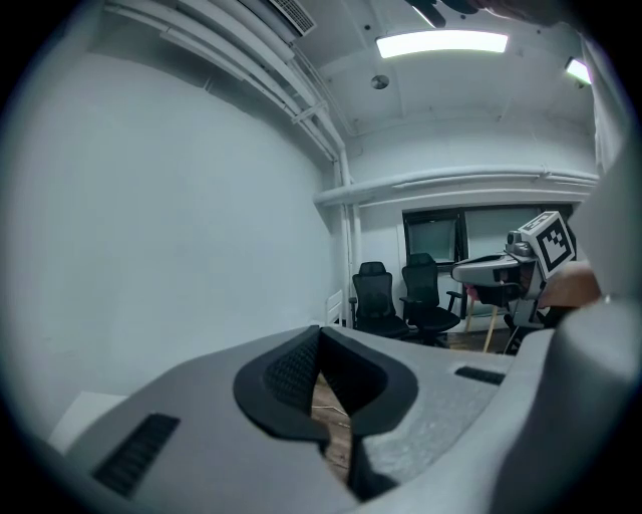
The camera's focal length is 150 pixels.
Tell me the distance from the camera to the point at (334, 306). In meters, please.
about 1.41 metres
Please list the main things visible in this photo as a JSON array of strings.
["gripper with dark textured fingers", "office chairs", "pipes", "ceiling lights", "window", "device with a black-and-white square marker", "pale walls"]
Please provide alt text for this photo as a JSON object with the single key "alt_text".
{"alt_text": "A fisheye view over a gripper in a pale room, with overhead pipes, two dark office chairs and a device bearing a black-and-white square marker."}
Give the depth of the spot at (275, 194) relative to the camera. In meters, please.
about 1.44 metres
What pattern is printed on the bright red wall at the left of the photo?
The wall at the left is not bright red but plain and pale, with no printed pattern.
